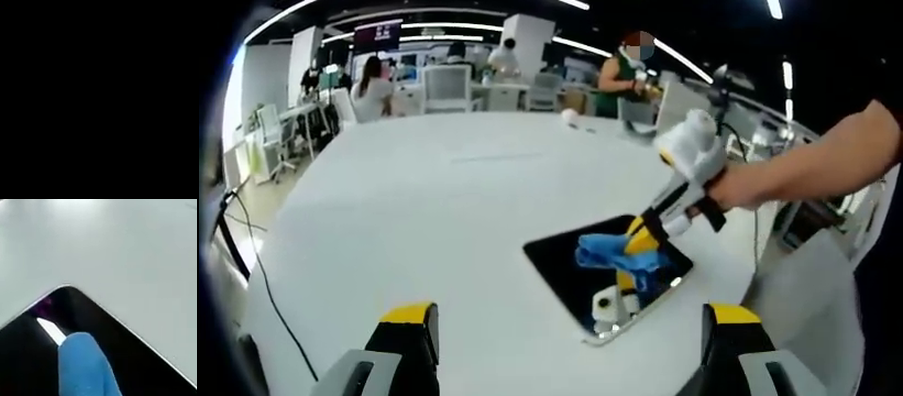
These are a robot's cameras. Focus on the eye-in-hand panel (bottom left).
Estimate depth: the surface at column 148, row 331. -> about 168 millimeters
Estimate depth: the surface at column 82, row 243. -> about 270 millimeters
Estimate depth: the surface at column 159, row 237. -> about 271 millimeters
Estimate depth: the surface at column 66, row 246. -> about 270 millimeters
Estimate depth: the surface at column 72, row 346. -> about 132 millimeters
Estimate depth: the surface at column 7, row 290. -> about 222 millimeters
